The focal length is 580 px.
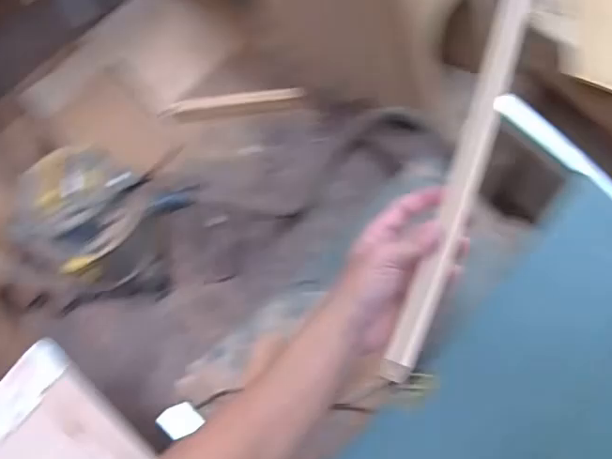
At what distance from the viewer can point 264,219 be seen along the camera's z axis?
1.70 m

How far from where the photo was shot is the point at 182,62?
5.925 feet

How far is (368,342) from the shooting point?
1.494ft

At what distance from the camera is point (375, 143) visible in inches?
72.02

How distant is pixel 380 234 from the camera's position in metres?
0.48

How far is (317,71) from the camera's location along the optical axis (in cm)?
168.2

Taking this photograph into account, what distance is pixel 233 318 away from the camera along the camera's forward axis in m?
1.62

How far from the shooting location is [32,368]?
109.0cm

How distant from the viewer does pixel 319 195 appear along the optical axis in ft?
5.65

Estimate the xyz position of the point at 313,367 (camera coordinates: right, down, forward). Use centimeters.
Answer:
(0.6, 10.3, 42.2)
